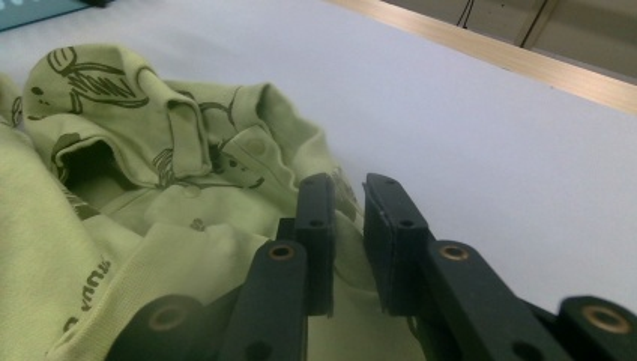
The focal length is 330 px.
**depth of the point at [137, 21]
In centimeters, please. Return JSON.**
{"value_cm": 33.6}

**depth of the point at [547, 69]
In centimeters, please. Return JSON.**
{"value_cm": 34.1}

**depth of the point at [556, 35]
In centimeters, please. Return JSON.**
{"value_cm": 114.0}

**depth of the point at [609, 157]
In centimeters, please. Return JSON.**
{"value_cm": 22.5}

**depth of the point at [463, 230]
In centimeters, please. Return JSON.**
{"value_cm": 18.3}

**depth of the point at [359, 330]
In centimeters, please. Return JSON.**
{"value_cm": 12.0}

